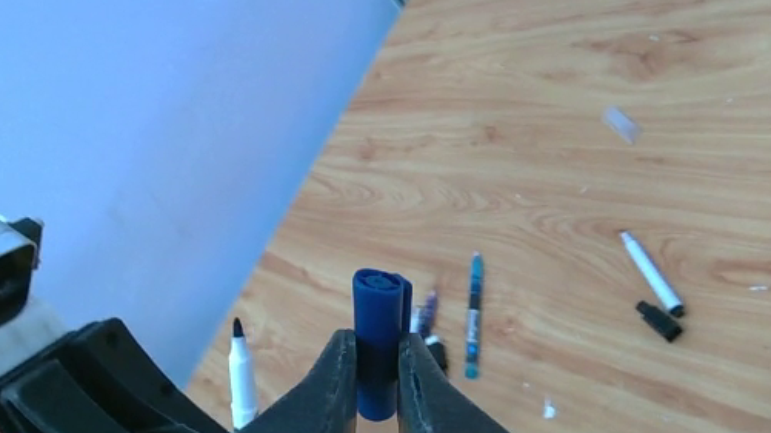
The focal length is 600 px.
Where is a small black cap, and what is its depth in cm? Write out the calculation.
Location: (656, 318)
Endpoints: (639, 302), (678, 337)
Size in the image = sqrt((678 - 639)^2 + (337 - 302)^2) = 52 px
Actual size: about 3.5 cm
Distance from the camera = focal length * actual size / size in the image = 600 * 3.5 / 52 = 40.4 cm
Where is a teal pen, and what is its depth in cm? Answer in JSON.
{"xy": [477, 259], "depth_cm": 54.2}
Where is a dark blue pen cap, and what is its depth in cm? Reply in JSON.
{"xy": [382, 295], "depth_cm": 13.2}
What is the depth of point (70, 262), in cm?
71.3
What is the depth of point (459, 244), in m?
0.572
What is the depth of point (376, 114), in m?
0.781
